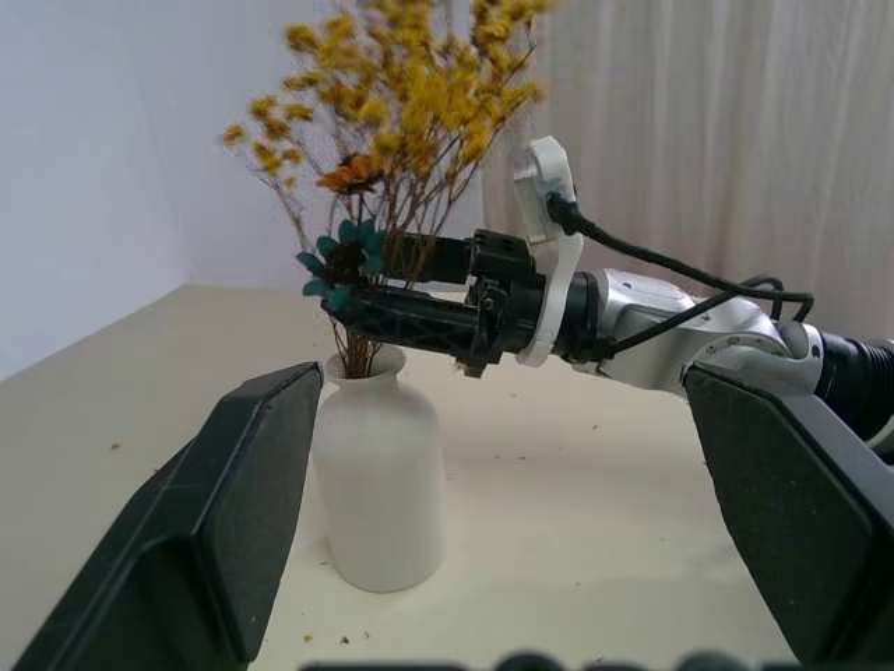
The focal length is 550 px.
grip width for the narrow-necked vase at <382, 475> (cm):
7
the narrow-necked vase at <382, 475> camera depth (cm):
29
